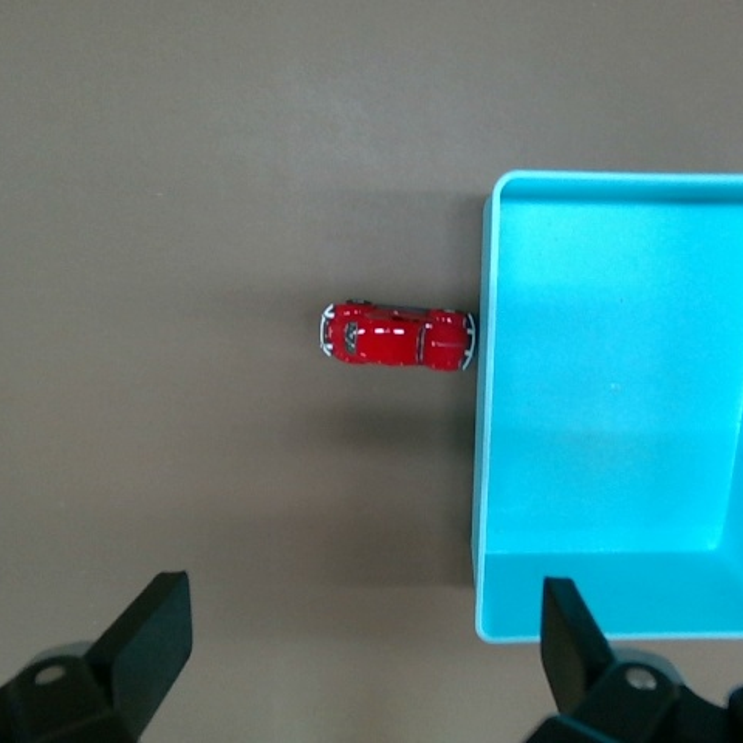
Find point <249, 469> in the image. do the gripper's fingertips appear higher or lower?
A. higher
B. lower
B. lower
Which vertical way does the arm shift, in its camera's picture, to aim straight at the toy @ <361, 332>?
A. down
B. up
B. up
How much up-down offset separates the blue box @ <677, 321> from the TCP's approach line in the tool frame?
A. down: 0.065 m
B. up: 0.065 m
B. up: 0.065 m
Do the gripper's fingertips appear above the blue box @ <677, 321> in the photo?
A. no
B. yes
A. no
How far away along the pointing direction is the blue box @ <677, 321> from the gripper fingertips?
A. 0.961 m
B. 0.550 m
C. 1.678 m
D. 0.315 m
D. 0.315 m
